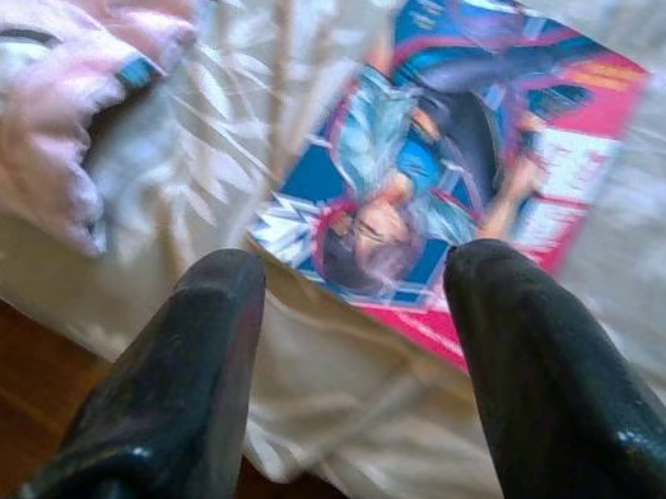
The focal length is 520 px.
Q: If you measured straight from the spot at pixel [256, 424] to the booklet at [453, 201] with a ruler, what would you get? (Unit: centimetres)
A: ~16.1 centimetres
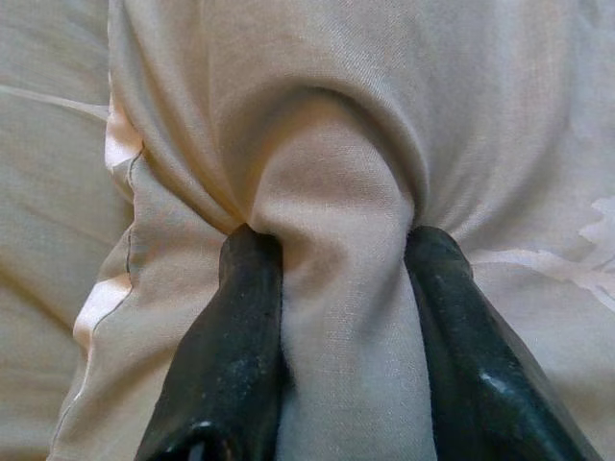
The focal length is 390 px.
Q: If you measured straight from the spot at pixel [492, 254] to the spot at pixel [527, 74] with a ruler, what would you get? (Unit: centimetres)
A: ~4.8 centimetres
